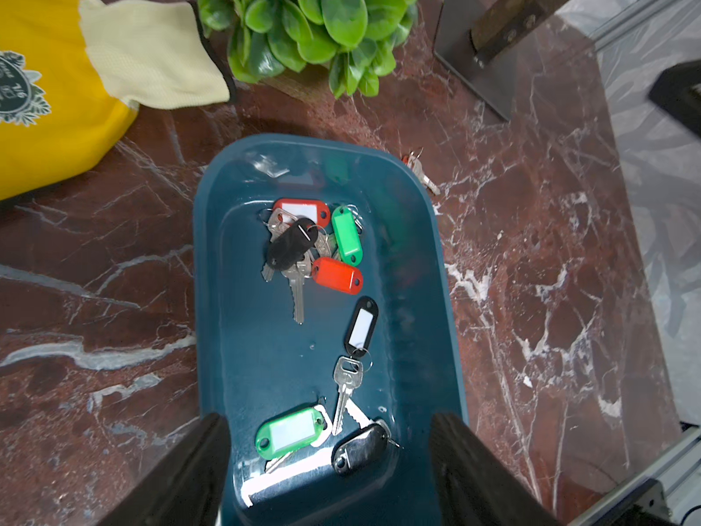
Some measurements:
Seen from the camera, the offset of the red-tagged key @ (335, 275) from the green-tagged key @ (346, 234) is 0.010 metres left, 0.031 metres down and 0.010 metres back.
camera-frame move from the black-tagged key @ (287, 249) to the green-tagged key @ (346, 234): 0.046 metres right, 0.012 metres up and 0.024 metres forward
